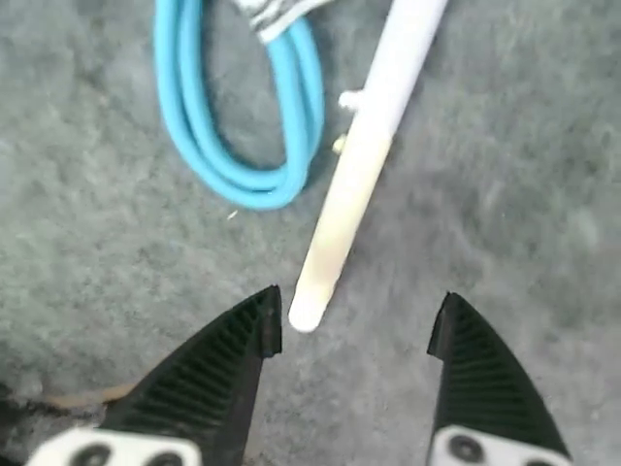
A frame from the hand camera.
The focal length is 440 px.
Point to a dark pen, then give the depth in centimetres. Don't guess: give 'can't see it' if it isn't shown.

can't see it

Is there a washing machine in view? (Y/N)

N

